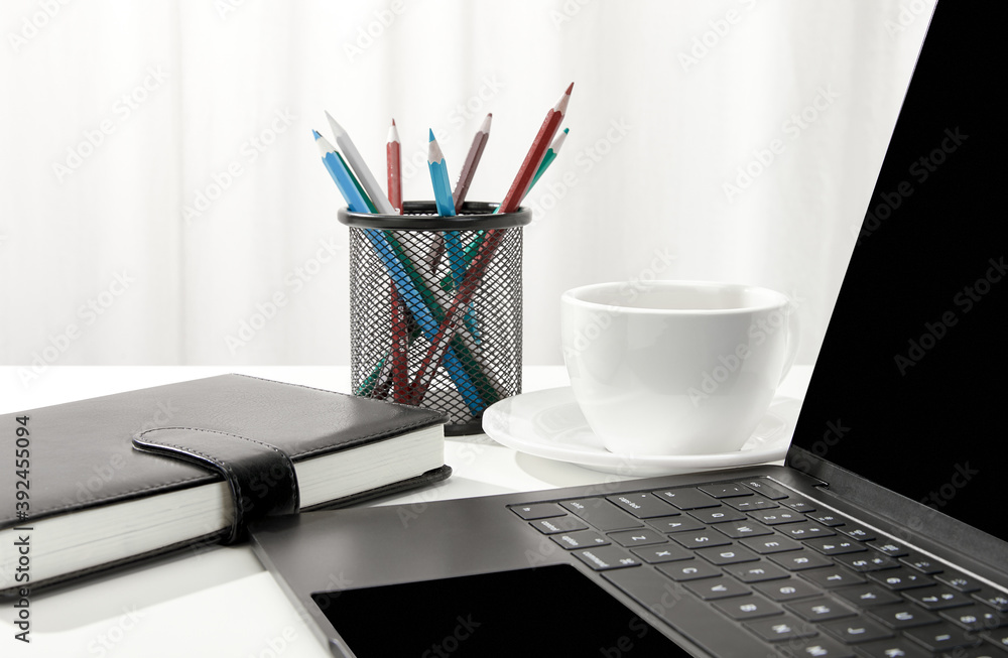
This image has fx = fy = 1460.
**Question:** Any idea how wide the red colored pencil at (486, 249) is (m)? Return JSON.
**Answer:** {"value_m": 0.006}

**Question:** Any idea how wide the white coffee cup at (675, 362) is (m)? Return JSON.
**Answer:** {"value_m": 0.094}

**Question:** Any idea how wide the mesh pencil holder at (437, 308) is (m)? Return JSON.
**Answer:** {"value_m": 0.079}

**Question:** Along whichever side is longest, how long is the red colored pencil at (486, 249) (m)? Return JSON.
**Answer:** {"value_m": 0.166}

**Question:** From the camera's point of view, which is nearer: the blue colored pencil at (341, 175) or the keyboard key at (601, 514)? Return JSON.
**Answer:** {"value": "keyboard key"}

